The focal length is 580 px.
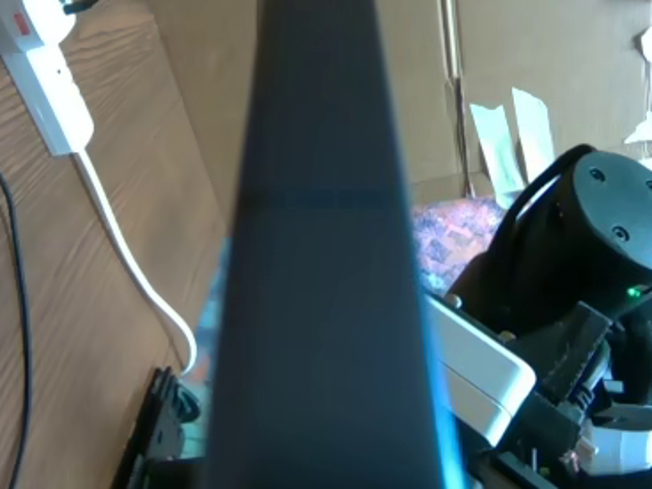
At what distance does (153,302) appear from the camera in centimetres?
70.5

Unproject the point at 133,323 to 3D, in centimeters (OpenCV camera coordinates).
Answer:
(-21.7, 8.9, 65.5)

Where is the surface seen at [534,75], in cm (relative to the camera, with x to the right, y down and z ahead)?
(32.1, -26.1, 87.4)

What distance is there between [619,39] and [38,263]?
83.7cm

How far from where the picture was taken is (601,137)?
3.054 ft

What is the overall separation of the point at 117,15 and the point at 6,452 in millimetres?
541

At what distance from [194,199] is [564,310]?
0.74 m

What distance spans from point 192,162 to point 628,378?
75.5 centimetres

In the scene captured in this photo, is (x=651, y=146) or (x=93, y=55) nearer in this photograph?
(x=93, y=55)

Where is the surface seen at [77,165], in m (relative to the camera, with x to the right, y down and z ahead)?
(-0.255, -0.081, 0.585)

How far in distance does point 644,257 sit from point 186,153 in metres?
0.79

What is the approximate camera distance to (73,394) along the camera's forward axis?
52.5 cm

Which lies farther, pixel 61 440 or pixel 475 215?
pixel 475 215

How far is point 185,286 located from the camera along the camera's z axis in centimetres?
81.1

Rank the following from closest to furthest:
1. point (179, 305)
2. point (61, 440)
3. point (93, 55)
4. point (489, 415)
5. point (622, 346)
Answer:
point (489, 415), point (622, 346), point (61, 440), point (93, 55), point (179, 305)

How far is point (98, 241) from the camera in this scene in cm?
60.7

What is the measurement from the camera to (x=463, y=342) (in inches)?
6.22

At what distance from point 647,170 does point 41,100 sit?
1.605 ft

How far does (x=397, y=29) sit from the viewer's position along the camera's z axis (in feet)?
2.76

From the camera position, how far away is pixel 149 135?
77.2cm

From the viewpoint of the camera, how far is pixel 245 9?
83.2 centimetres

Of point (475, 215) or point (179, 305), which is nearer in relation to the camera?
point (179, 305)

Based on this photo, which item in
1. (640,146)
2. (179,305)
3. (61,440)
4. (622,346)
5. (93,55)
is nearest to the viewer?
(622,346)
